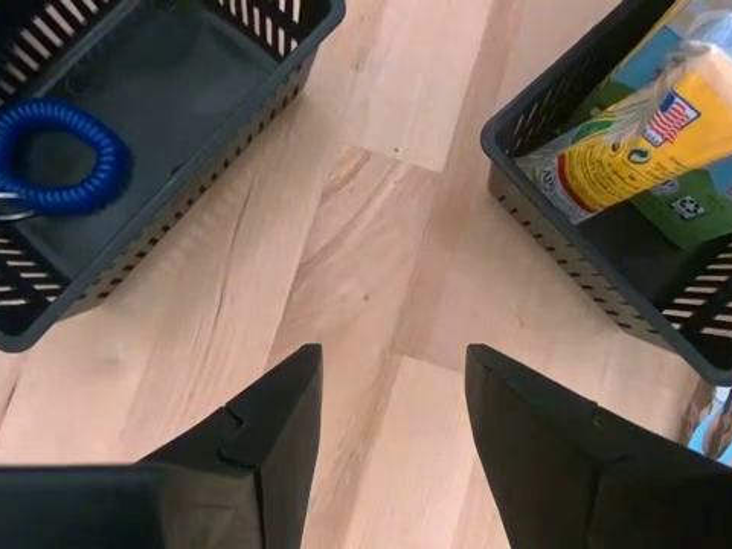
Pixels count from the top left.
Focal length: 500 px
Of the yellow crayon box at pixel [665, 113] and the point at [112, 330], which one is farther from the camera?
The point at [112, 330] is the more distant one.

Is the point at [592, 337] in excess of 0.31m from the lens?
No

